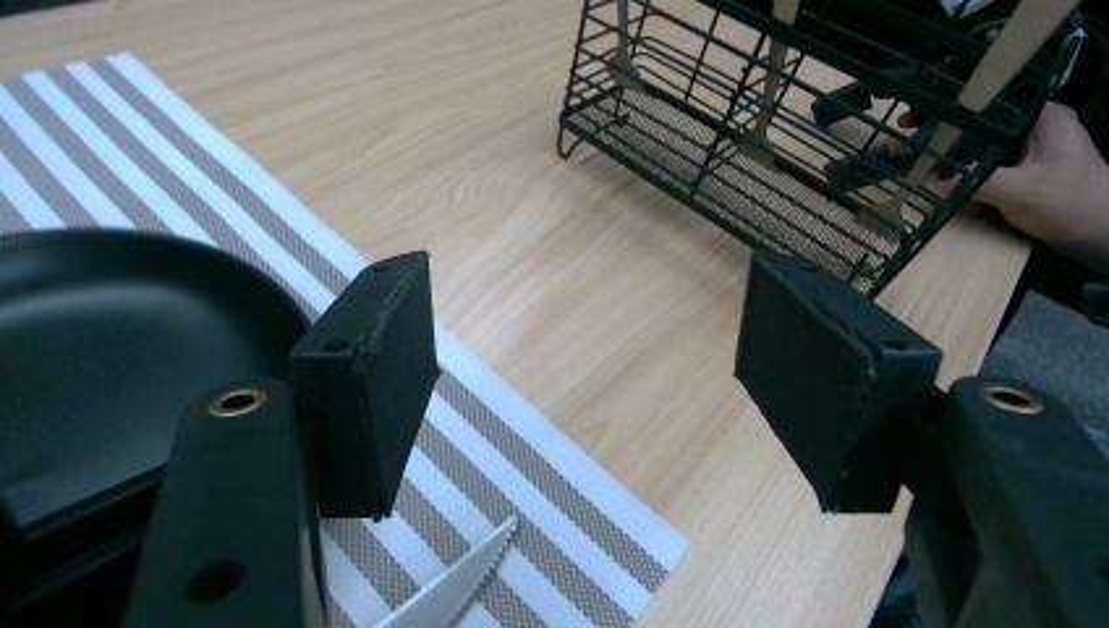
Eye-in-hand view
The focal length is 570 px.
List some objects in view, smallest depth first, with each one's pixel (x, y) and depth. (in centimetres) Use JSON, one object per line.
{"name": "white knife", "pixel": [445, 597], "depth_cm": 19.5}
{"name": "black plate", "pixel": [105, 336], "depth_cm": 23.5}
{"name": "striped placemat", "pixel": [105, 142], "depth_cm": 31.8}

